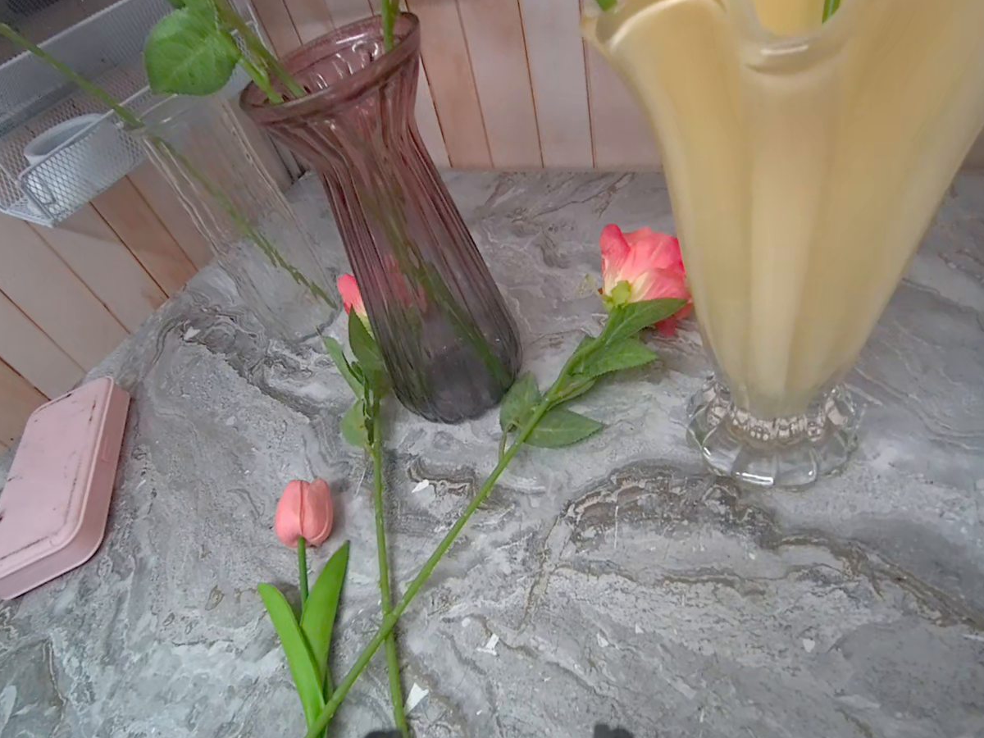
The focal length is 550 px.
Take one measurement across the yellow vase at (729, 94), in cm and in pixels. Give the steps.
Real size ≈ 12.9 cm
Endpoints: (598, 15), (932, 215)
Size in the image = √((932 - 598)² + (215 - 15)²) = 389 px
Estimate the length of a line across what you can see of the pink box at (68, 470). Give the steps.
Real size ≈ 20.2 cm
Endpoints: (24, 592), (102, 378)
Size in the image = √((102 - 24)² + (592 - 378)²) = 228 px
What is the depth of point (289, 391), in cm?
49.7
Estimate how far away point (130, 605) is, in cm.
39.7
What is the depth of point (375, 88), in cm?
26.0
